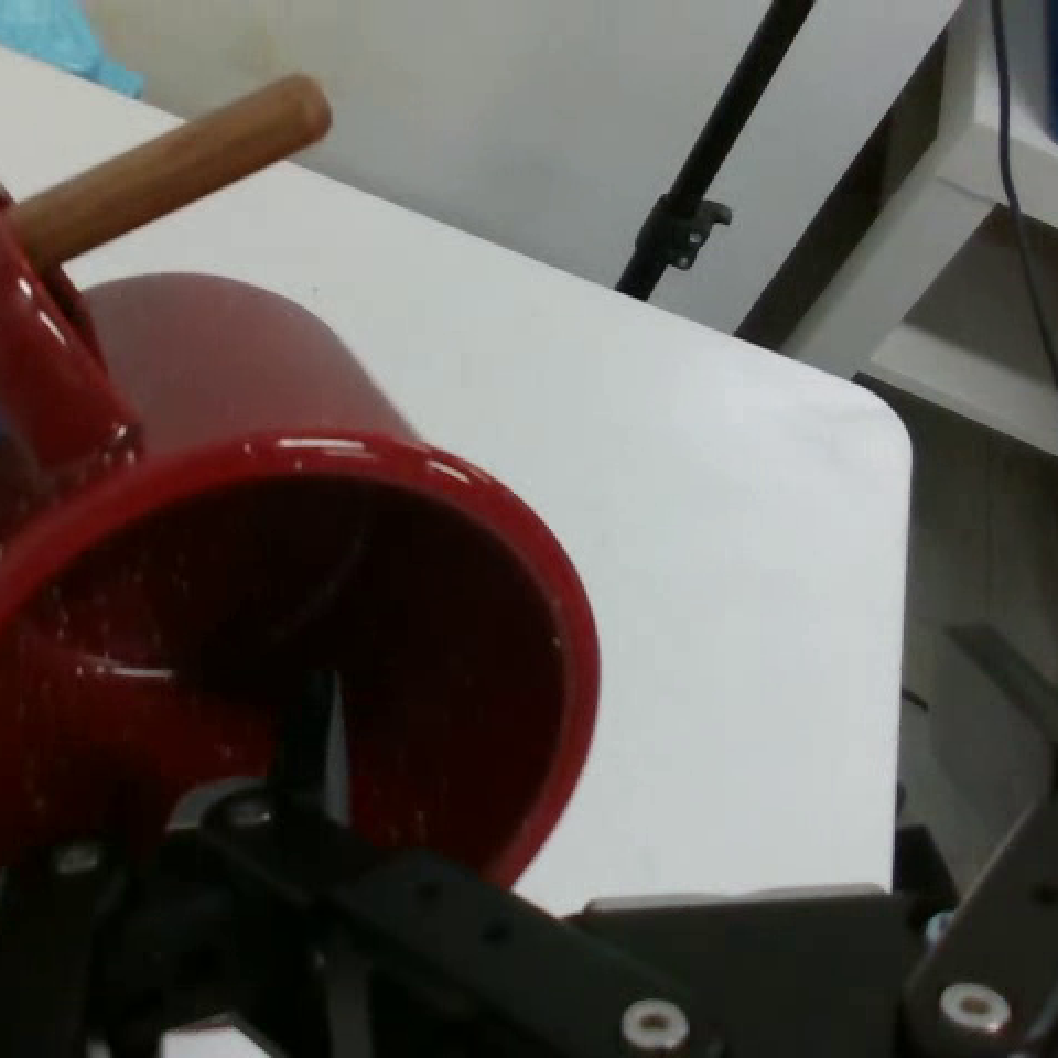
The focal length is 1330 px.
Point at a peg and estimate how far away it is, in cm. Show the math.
Location: (168, 166)
Edges: (20, 243), (325, 98)
Apparent span = √((325 - 20)² + (243 - 98)²) = 338 px
Physical span ≈ 4.4 cm
Distance = focal length · physical span / apparent span = 1330 · 4.4 / 338 = 17.3 cm
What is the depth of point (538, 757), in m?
0.21
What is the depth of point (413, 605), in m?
0.25
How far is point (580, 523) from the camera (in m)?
0.53
